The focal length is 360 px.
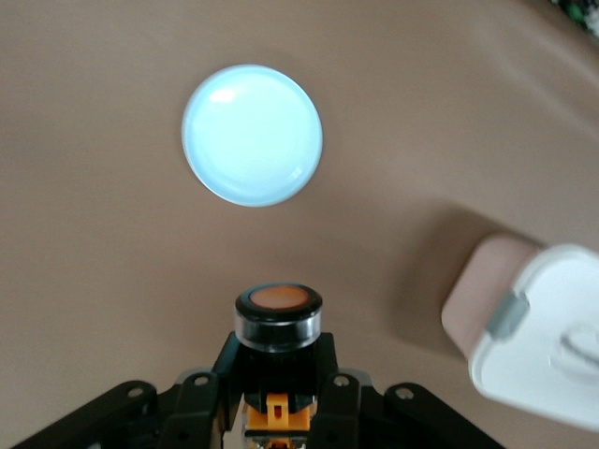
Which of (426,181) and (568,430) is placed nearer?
(426,181)

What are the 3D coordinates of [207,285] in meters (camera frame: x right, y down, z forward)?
(-0.148, 0.089, 0.562)

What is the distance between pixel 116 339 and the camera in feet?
1.854

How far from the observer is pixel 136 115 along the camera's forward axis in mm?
480

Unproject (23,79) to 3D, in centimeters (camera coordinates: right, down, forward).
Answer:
(-34.8, -18.7, 45.0)

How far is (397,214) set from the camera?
0.575 meters

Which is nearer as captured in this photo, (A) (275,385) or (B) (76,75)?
(A) (275,385)

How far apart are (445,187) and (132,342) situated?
0.555 metres

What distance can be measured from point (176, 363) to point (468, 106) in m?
0.613

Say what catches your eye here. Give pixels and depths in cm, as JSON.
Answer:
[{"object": "switch", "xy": [278, 313], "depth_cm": 14.0}, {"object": "blue plate", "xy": [252, 135], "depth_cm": 50.1}]

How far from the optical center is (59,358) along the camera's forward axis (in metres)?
0.561

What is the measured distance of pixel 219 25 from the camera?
465 millimetres

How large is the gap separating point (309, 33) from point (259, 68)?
0.084 m

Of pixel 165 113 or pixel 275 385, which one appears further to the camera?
pixel 165 113

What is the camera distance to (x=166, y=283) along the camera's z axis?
55.2 centimetres

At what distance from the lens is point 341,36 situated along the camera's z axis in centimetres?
48.9

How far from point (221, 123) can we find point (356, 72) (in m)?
0.201

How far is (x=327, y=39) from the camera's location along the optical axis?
0.488 meters
